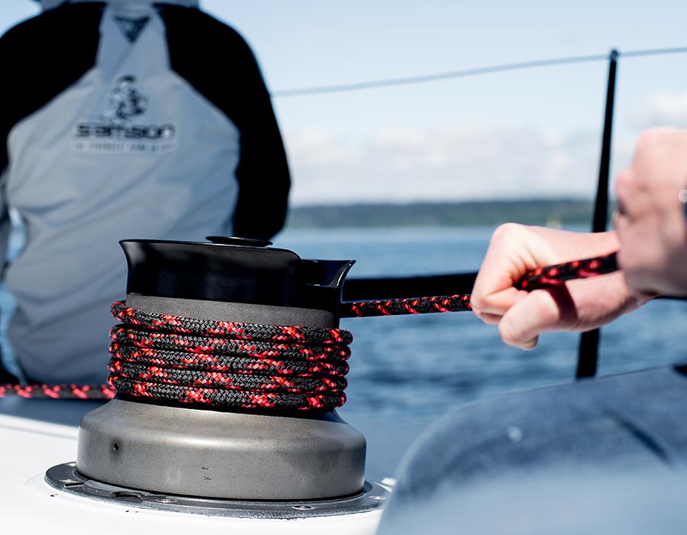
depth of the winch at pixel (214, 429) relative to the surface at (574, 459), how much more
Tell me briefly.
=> By about 0.195m.
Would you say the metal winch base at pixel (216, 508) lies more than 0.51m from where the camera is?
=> yes
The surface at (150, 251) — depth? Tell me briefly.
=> Looks like 0.894m.
